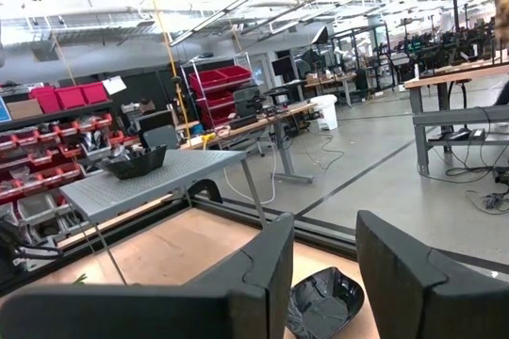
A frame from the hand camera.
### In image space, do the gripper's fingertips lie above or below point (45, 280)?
above

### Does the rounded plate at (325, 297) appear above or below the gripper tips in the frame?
below

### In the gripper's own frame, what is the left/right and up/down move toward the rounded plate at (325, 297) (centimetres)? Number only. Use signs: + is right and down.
(2.5, 18.3)

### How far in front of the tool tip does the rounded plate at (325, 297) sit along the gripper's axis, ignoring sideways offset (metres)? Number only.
0.159

